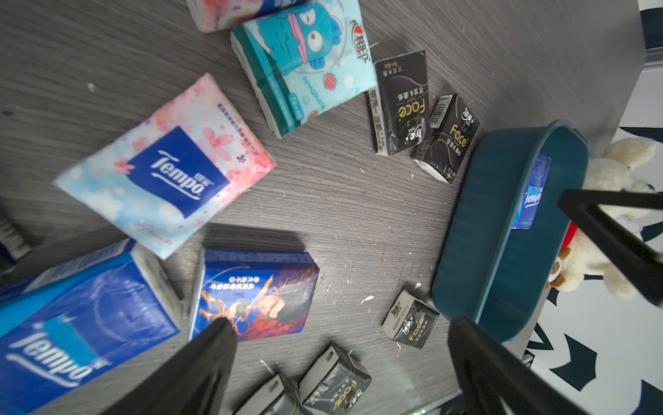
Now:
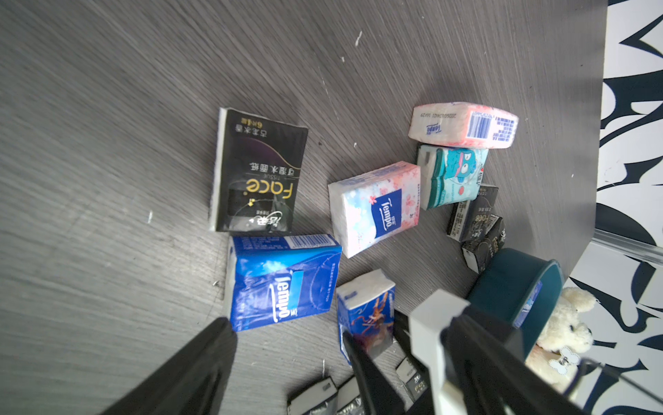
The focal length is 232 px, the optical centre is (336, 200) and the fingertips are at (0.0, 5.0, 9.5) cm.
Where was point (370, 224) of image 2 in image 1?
[153, 203]
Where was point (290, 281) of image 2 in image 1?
[48, 336]
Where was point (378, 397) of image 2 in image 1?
out of view
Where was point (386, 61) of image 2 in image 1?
out of view
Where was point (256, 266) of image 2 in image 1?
out of view
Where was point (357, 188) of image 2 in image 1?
[83, 159]
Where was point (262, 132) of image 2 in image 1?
out of view
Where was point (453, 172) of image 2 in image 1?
[294, 56]
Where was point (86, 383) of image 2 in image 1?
out of view
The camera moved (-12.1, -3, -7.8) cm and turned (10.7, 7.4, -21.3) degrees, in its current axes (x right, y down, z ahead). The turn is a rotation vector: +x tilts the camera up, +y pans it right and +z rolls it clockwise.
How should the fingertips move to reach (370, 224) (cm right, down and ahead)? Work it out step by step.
Match in image 1: (153, 203)
Lens distortion: small
Without the rotation = (153, 203) rotated by (-10.7, -7.4, 21.3) degrees = (106, 168)
Shift in x = 106 - 370 = -264 px
Pixels from centre = 106 - 336 = -230 px
Depth = (focal length * move right - pixels from centre * move ahead) / shift = (232 * (-12.1) - (-230) * (-7.8)) / (-264) = (-2807.2 - 1794) / (-264) = -4601.2 / (-264) = 17.4 cm
Right of the camera = (x - centre x) * depth / focal length = (370 - 336) * 17.4 / 232 = 2.5 cm
Down from the camera = (y - centre y) * depth / focal length = (224 - 200) * 17.4 / 232 = 1.8 cm
From the fingertips = (right, down, depth) - fingertips = (2.5, 1.8, 17.4) - (0.0, 5.0, 9.5) = (2.5, -3.2, 7.9) cm
Is that point where the fingertips would close? no
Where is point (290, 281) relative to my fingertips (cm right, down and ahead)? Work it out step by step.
Match in image 1: (48, 336)
Lens distortion: small
Without the rotation = (48, 336) rotated by (-10.7, -7.4, 21.3) degrees = (-136, 272)
Shift in x = -136 - 290 = -426 px
Pixels from centre = -136 - 336 = -472 px
Depth = (focal length * move right - pixels from centre * move ahead) / shift = (232 * (-12.1) - (-472) * (-7.8)) / (-426) = (-2807.2 - 3681.6) / (-426) = -6488.8 / (-426) = 15.2 cm
Right of the camera ≈ -3.0 cm
Down from the camera ≈ 5.0 cm
From the fingertips = (right, down, depth) - fingertips = (-3.0, 5.0, 15.2) - (0.0, 5.0, 9.5) = (-3.0, 0.0, 5.7) cm
Is that point where the fingertips would close? no
